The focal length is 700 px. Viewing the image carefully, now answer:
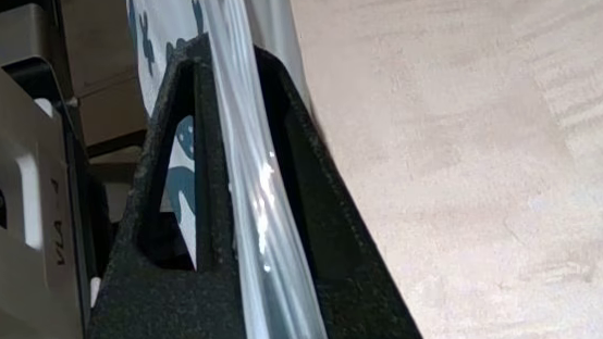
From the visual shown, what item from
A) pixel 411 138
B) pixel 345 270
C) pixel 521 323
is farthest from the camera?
pixel 411 138

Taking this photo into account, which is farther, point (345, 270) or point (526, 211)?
point (526, 211)

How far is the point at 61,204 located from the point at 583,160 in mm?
301

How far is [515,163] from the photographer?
0.309 metres

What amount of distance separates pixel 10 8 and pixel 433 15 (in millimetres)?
334

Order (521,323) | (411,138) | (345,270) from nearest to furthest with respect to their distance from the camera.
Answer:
(345,270) → (521,323) → (411,138)

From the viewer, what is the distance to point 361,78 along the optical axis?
0.335 m

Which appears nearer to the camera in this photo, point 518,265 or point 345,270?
point 345,270

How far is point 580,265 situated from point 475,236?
0.122 feet

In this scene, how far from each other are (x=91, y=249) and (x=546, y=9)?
0.317 metres

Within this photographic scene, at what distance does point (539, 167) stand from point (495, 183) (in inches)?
0.70

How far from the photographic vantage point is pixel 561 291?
0.948 ft

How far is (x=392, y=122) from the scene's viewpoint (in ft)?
1.063

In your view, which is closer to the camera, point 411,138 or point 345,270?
point 345,270

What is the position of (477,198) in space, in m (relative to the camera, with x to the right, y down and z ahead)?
(0.069, 0.010, 0.306)

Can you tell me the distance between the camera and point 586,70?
318 mm

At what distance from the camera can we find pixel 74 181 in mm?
471

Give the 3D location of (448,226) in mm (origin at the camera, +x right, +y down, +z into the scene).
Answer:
(57, 22, 304)

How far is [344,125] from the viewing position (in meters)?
0.328

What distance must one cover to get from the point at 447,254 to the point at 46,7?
362 millimetres

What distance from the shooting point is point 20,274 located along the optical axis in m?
0.360

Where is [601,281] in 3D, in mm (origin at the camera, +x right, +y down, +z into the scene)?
(107, 40, 288)

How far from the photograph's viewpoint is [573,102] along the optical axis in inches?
12.37
